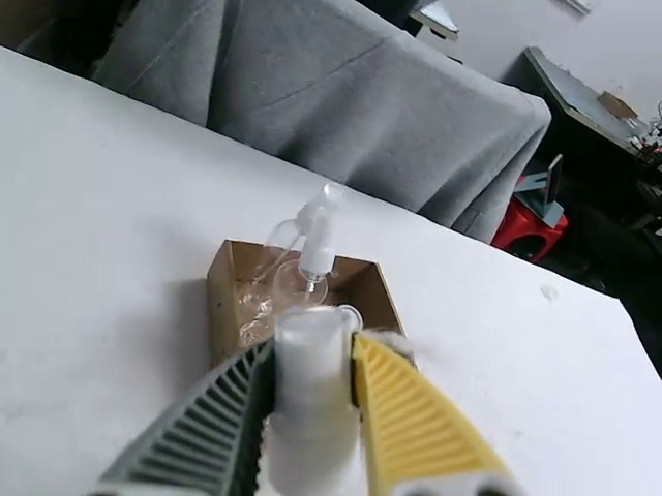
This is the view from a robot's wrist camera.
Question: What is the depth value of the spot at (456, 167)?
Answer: Somewhere near 58.0cm.

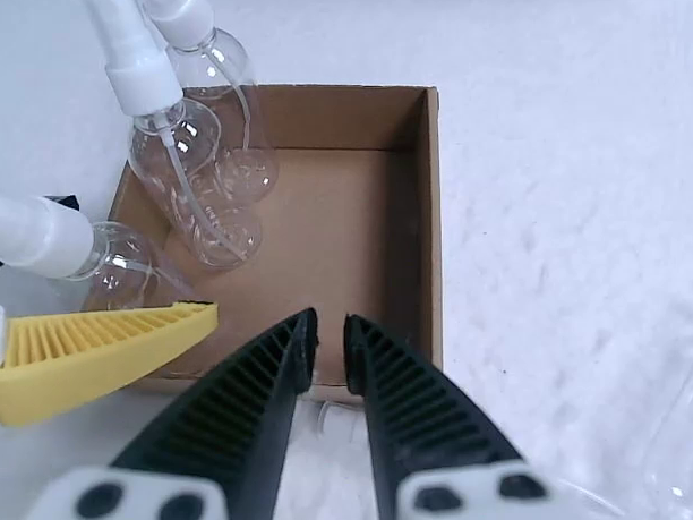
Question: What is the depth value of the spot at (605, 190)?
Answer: Somewhere near 30.7cm.

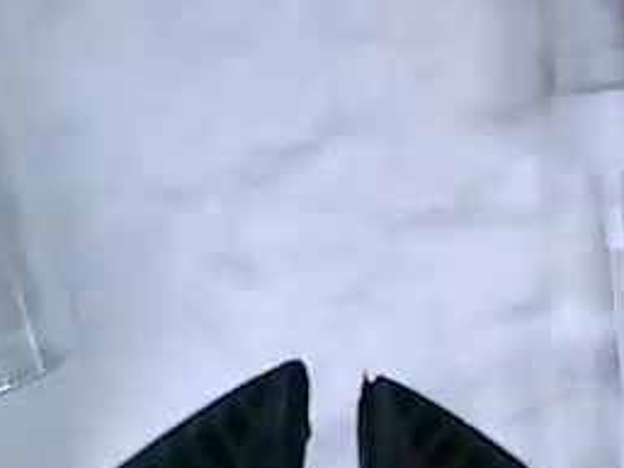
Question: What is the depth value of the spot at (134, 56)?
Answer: Somewhere near 23.5cm.

